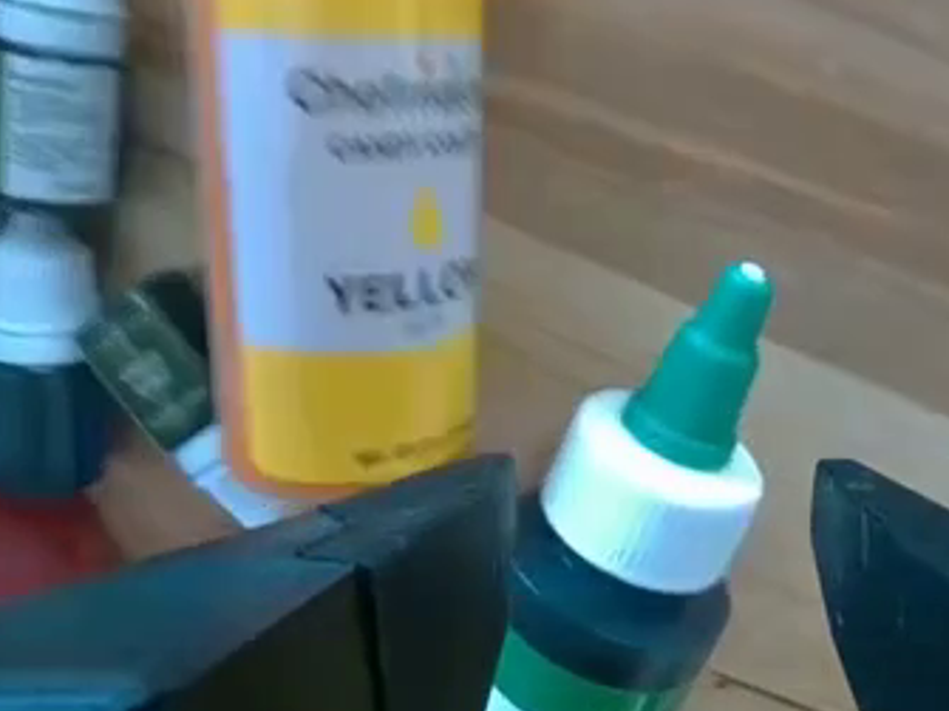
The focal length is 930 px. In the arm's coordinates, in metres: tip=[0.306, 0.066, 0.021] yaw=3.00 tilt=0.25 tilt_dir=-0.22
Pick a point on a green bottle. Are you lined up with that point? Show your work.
Green bottle: at (627, 590)
Going straight down, the gripper lands at: (686, 477)
Gap right in the image ≈ -0.007 m
Gap up in the image ≈ -0.016 m
Image right, in the arm's axes = (cos(yaw), sin(yaw)) = (cos(3.00), sin(3.00)) = (-0.990, 0.141)
Image up, in the arm's axes = (-sin(yaw), cos(yaw)) = (-0.141, -0.990)
Move = gap right · image right + gap up · image up = -0.007 · (-0.990, 0.141) + (-0.016) · (-0.141, -0.990) = (0.009, 0.015) m
New position = tip + move = (0.306, 0.066) + (0.009, 0.015) = (0.315, 0.081) m
Distance to move = √(0.009² + 0.015²) = 0.017 m
Lined up (within 0.02 m)? 0.017 < 0.02, so yes
